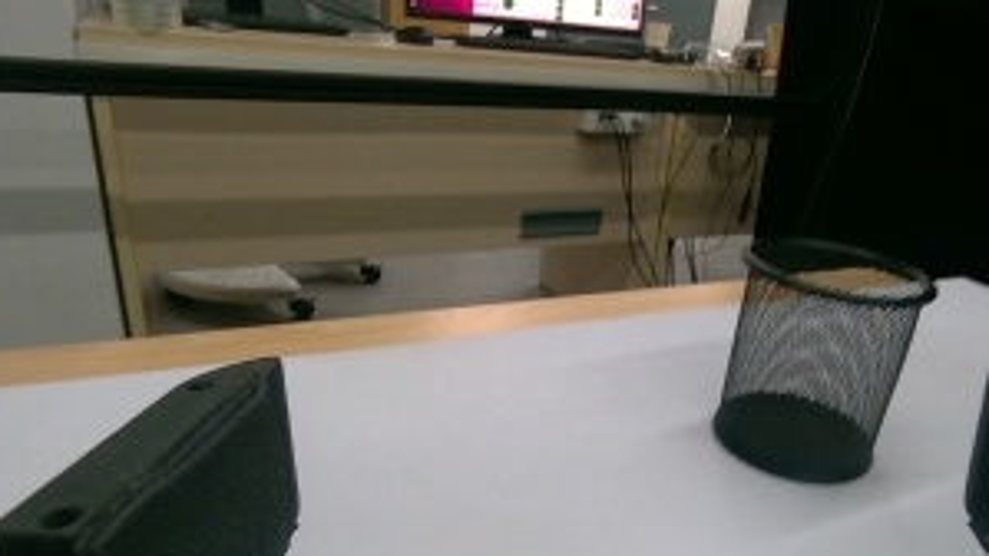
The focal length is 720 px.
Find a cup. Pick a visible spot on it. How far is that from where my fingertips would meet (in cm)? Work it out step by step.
Where the fingertips would meet: pixel (615, 388), depth: about 11.4 cm
Cup: pixel (838, 299), depth: about 30.8 cm
Forward = object depth - fingertip depth = 30.8 - 11.4 = 19.4 cm
Right of the fingertips: about 11.2 cm
Down from the fingertips: about -2.5 cm
Straight-line distance = sqrt(forward^2 + right^2 + down^2) = sqrt(19.4^2 + 11.2^2 + (-2.5)^2) = 22.5 cm
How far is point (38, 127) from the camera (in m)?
1.14
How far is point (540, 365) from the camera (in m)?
0.44
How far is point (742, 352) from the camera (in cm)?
35.6
